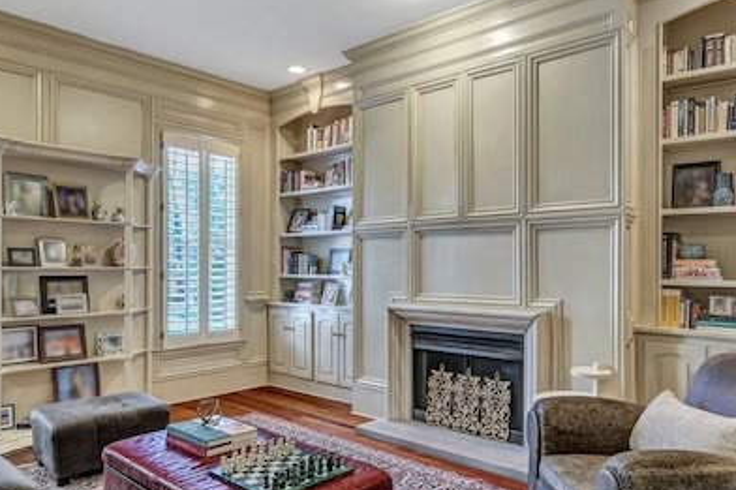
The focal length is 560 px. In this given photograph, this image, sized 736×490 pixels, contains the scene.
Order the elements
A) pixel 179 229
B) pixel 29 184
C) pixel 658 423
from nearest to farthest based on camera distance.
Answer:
1. pixel 658 423
2. pixel 29 184
3. pixel 179 229

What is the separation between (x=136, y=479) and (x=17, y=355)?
228 cm

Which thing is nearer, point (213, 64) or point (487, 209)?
point (487, 209)

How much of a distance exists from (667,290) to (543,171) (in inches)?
42.0

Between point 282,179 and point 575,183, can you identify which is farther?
point 282,179

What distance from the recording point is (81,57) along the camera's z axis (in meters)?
4.61

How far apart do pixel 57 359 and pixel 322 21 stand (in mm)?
3191

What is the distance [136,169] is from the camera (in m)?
4.67

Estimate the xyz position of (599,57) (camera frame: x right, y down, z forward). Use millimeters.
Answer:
(1421, -1143, 3439)

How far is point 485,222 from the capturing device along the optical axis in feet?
12.8

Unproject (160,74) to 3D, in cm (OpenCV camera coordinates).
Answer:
(-186, -152, 511)

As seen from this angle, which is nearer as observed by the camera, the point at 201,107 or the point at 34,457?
the point at 34,457

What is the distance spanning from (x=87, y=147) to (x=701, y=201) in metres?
4.56

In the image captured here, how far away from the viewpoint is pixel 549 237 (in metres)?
3.62

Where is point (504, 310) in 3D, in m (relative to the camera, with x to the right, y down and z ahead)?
(0.92, 0.45, 3.73)

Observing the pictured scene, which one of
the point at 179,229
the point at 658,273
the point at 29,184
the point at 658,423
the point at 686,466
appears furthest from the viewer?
the point at 179,229

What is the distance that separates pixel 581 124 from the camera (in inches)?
138

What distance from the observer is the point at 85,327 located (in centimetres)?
445

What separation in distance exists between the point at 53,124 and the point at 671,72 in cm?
444

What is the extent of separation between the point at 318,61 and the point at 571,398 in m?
3.73

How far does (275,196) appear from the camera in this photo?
19.6ft

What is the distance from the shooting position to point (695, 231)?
3.45 metres

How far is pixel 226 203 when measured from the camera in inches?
219
